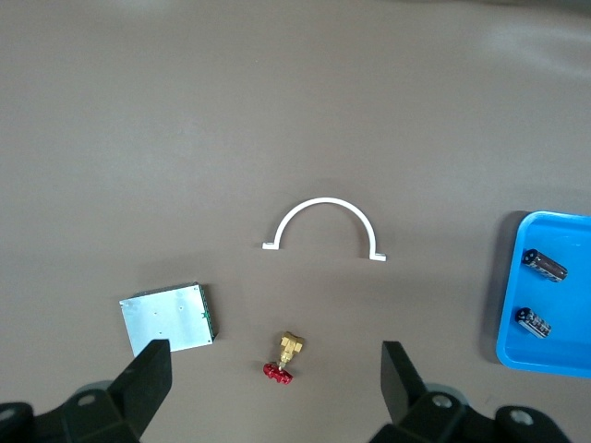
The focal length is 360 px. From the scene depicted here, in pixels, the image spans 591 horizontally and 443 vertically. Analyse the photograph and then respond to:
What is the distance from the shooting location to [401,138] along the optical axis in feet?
1.906

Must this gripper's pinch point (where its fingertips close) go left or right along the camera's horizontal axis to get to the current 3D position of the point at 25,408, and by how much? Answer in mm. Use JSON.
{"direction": "left", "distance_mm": 67}

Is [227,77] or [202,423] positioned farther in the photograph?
[202,423]

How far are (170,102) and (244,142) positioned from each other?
13.4cm

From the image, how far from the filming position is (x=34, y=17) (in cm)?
55.8

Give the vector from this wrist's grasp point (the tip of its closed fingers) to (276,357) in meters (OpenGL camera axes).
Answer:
(-0.027, -0.164, -0.447)

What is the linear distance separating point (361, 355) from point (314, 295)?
133mm

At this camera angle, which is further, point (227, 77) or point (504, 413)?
point (227, 77)

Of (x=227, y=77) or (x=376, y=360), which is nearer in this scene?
(x=227, y=77)

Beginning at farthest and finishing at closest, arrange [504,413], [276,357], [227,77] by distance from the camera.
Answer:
[276,357] > [227,77] > [504,413]

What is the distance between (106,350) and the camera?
60.7 centimetres

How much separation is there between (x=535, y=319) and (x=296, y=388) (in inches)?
16.17

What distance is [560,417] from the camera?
626mm

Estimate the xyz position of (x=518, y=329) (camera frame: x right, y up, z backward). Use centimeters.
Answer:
(37.7, -17.7, -60.8)

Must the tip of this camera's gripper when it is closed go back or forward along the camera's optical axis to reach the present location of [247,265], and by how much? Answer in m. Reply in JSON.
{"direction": "forward", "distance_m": 0.433}

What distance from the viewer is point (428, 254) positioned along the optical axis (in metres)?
0.598

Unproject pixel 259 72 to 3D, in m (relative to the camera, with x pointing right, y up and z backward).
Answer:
(-0.062, 0.245, -0.570)

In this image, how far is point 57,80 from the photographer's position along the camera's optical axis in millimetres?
568

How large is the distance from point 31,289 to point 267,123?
48.3 cm

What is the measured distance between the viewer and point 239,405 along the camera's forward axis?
0.618 m

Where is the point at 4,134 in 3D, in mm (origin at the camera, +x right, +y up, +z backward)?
(-475, 147, -574)

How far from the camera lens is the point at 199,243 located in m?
0.593

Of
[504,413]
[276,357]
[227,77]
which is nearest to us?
[504,413]

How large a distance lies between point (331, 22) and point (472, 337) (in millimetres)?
573

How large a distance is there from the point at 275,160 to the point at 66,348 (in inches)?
18.83

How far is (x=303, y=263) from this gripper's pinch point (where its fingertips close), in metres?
0.434

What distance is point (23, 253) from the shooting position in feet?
1.938
